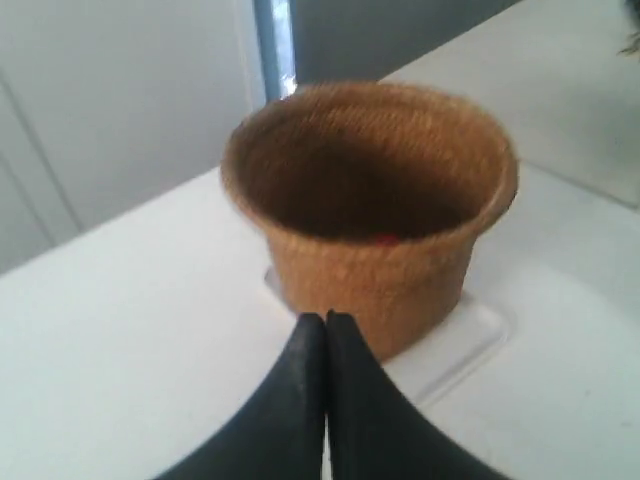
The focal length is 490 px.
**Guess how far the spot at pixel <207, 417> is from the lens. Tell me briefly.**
Depth: 50.2 centimetres.

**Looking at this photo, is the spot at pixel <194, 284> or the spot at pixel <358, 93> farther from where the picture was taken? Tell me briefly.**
the spot at pixel <194, 284>

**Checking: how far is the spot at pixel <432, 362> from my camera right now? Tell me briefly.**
It's about 52.7 centimetres away.

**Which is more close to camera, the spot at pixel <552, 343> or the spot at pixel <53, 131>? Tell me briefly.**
The spot at pixel <552, 343> is in front.

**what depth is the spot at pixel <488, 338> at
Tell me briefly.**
I'd say 54.7 centimetres.

